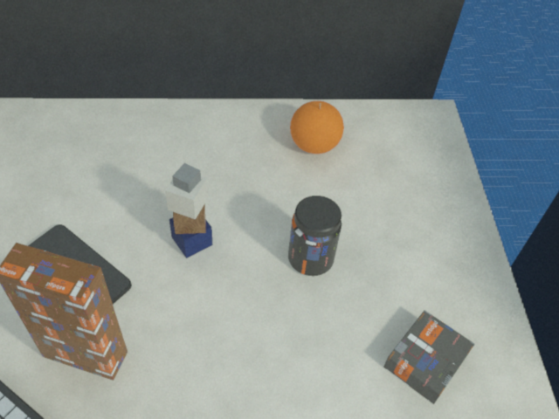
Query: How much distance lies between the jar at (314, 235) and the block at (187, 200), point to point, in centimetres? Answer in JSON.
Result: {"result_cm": 15.7}
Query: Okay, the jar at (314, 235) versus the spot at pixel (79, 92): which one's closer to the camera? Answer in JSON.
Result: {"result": "jar at (314, 235)"}
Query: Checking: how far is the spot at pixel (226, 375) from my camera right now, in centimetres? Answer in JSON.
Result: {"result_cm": 70.4}
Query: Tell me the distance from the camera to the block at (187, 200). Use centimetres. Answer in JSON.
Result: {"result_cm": 71.9}
